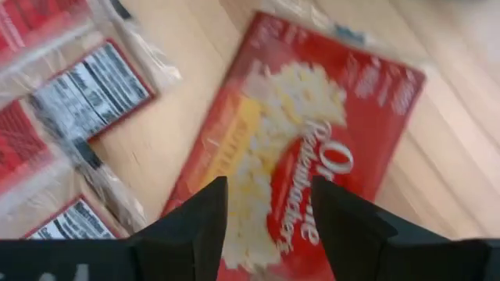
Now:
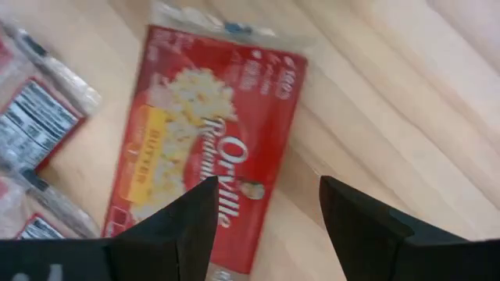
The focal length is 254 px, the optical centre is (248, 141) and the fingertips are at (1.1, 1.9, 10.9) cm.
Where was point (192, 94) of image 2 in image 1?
[297, 90]
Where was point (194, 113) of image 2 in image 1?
[296, 111]
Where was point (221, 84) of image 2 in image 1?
[333, 86]
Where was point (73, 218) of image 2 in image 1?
[121, 206]
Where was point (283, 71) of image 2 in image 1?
[402, 84]
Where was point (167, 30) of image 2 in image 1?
[279, 19]
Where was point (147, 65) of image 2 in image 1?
[247, 51]
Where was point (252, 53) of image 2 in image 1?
[372, 61]
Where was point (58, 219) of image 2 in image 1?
[103, 205]
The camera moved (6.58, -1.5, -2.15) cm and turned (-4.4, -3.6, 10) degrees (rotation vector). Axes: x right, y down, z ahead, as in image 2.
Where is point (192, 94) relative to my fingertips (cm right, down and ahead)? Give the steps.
Same point in image 1: (297, 90)
Lens distortion: small
With the camera's turn undone = (297, 90) rotated by (4.4, 3.6, -10) degrees = (303, 59)
Disparity in x = 303 - 192 = 111 px
Pixels from centre = 303 - 248 = 55 px
Depth = (focal length * move right - pixels from centre * move ahead) / disparity = (254 * 6.58 - 55 * (-2.15)) / 111 = (1671.32 - (-118.25)) / 111 = 1789.57 / 111 = 16.1 cm
Right of the camera = (x - centre x) * depth / focal length = (192 - 248) * 16.1 / 254 = -3.5 cm
Down from the camera = (y - centre y) * depth / focal length = (94 - 141) * 16.1 / 254 = -3.0 cm
Offset = (right, down, depth) - fingertips = (-3.5, -3.0, 16.1) - (1.1, 1.9, 10.9) = (-4.6, -4.9, 5.2) cm
Between the fingers? no
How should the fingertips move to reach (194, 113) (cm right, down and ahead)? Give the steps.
Same point in image 1: (296, 111)
Lens distortion: small
With the camera's turn undone = (296, 111) rotated by (4.4, 3.6, -10) degrees = (306, 81)
Disparity in x = 306 - 194 = 112 px
Pixels from centre = 306 - 248 = 58 px
Depth = (focal length * move right - pixels from centre * move ahead) / disparity = (254 * 6.58 - 58 * (-2.15)) / 112 = (1671.32 - (-124.7)) / 112 = 1796.02 / 112 = 16.0 cm
Right of the camera = (x - centre x) * depth / focal length = (194 - 248) * 16.0 / 254 = -3.4 cm
Down from the camera = (y - centre y) * depth / focal length = (113 - 141) * 16.0 / 254 = -1.8 cm
Offset = (right, down, depth) - fingertips = (-3.4, -1.8, 16.0) - (1.1, 1.9, 10.9) = (-4.5, -3.7, 5.1) cm
Between the fingers? no
